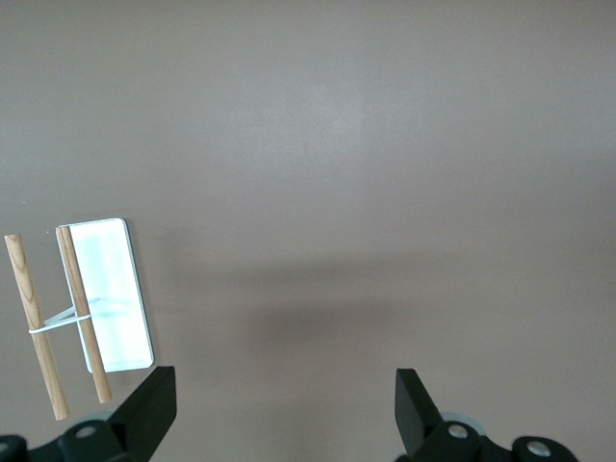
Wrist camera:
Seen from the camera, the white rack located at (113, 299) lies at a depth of 0.579 metres.
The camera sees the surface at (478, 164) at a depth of 0.533 metres.
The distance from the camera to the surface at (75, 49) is 0.526 metres.
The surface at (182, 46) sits 0.521 metres from the camera.
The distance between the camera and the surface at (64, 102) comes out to 0.538 metres.
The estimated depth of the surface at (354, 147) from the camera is 0.535 metres.
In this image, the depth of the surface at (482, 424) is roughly 0.593 metres.
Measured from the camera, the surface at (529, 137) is 0.525 metres away.
